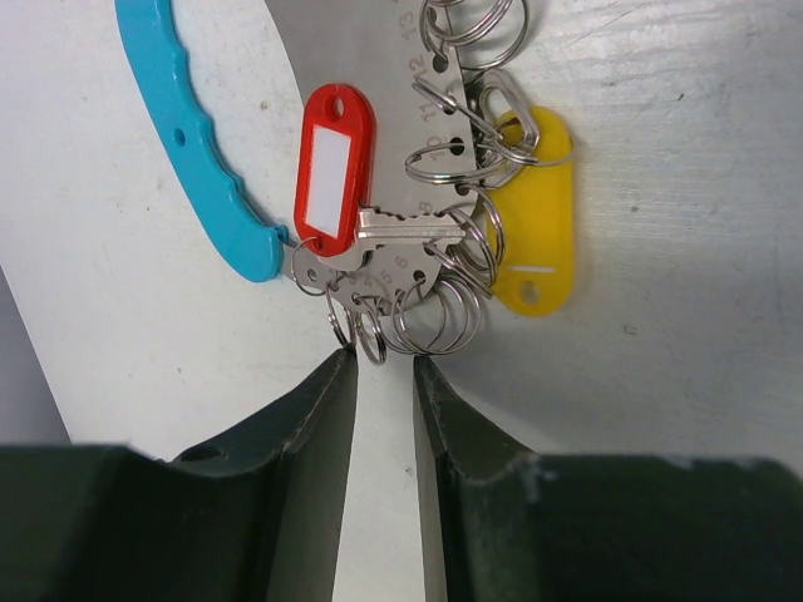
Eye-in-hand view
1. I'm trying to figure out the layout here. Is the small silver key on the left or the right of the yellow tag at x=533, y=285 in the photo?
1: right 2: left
2
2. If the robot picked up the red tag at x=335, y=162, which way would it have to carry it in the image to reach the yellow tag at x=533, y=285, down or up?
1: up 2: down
2
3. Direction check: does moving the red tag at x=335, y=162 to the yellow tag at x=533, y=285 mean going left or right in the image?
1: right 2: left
1
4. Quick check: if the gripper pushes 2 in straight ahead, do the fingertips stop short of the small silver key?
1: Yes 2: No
2
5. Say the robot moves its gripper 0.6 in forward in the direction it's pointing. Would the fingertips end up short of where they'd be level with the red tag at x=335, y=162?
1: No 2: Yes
2
